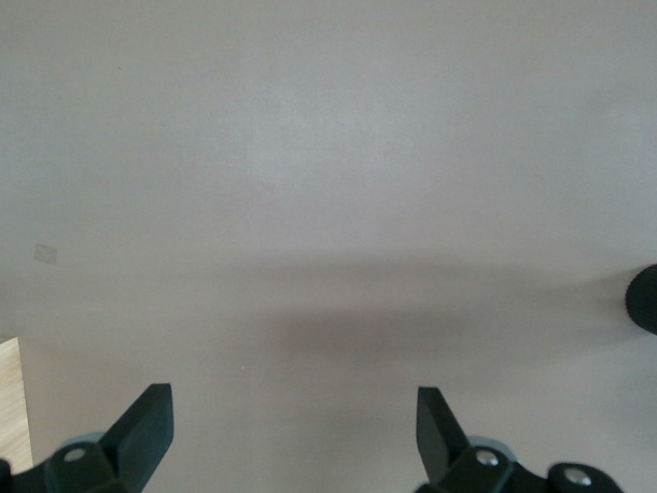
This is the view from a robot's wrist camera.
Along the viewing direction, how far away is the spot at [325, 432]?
22.8 inches
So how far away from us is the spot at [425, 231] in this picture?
21.2 inches
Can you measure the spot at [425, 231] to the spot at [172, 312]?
13.8 inches
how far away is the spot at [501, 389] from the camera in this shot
22.3 inches
